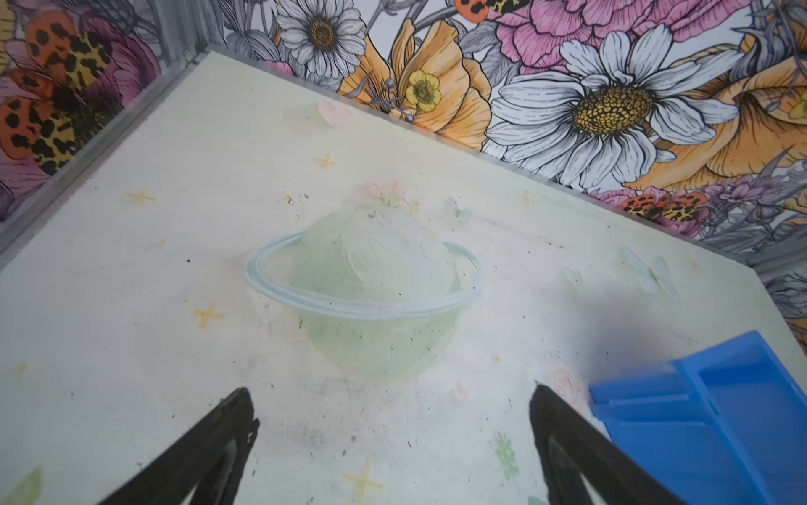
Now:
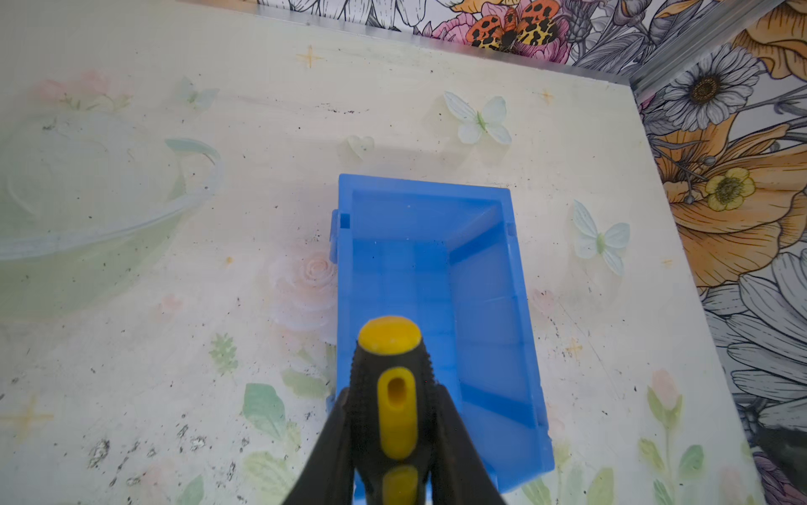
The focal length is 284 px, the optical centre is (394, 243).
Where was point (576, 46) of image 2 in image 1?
[708, 228]
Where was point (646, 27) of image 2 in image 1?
[772, 227]
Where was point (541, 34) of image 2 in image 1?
[683, 214]
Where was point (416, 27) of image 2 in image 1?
[587, 189]
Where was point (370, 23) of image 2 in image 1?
[552, 179]
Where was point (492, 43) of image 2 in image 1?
[639, 212]
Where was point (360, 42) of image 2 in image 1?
[556, 194]
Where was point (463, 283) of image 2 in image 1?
hidden
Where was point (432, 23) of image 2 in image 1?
[601, 189]
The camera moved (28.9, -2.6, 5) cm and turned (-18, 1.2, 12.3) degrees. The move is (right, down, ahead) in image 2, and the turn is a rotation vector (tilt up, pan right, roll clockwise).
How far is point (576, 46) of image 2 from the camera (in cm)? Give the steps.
In image 1: (708, 228)
Lens distortion: small, but non-square pixels can throw off triangulation
Depth ≈ 50.1 cm
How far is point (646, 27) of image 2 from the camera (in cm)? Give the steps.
In image 1: (772, 227)
Lens distortion: small, but non-square pixels can throw off triangulation
Depth ≈ 47.8 cm
